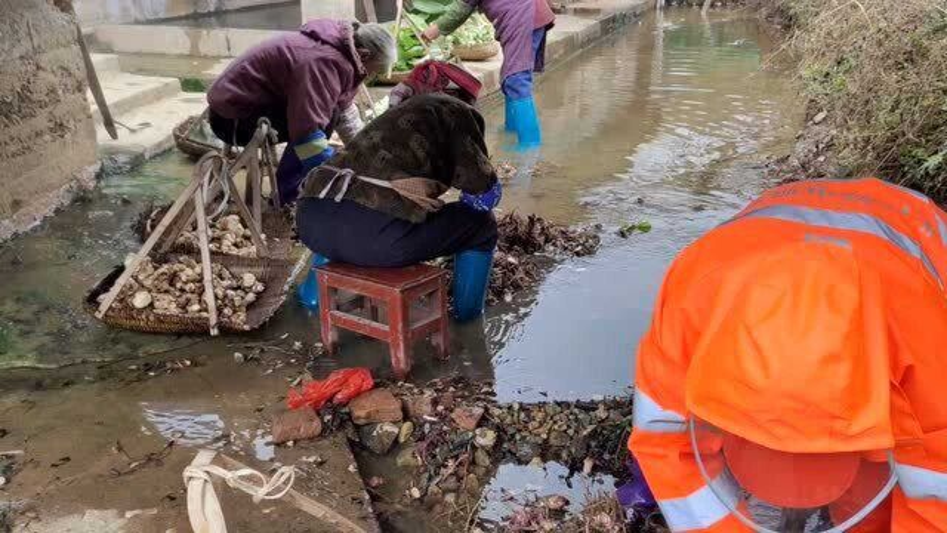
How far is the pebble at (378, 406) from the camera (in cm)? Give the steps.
Opposite edges: (347, 407), (402, 404)
True span ≈ 24.5 cm
Apparent span = √((402 - 347)² + (407 - 404)²) = 55 px
Focal length ≈ 780 px
Distance = focal length · true span / apparent span = 780 · 24.5 / 55 = 347.5 cm
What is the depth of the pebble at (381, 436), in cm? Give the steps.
Opposite edges: (358, 433), (399, 433)
True span ≈ 18.1 cm
Apparent span = 399 - 358 = 41 px
Distance = focal length · true span / apparent span = 780 · 18.1 / 41 = 344.3 cm
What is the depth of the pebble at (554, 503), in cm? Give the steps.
Opposite edges: (542, 500), (569, 504)
True span ≈ 10.7 cm
Apparent span = √((569 - 542)² + (504 - 500)²) = 27 px
Distance = focal length · true span / apparent span = 780 · 10.7 / 27 = 309.1 cm
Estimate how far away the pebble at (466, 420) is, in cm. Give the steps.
Opposite edges: (449, 415), (482, 415)
True span ≈ 14.7 cm
Apparent span = 482 - 449 = 33 px
Distance = focal length · true span / apparent span = 780 · 14.7 / 33 = 347.5 cm
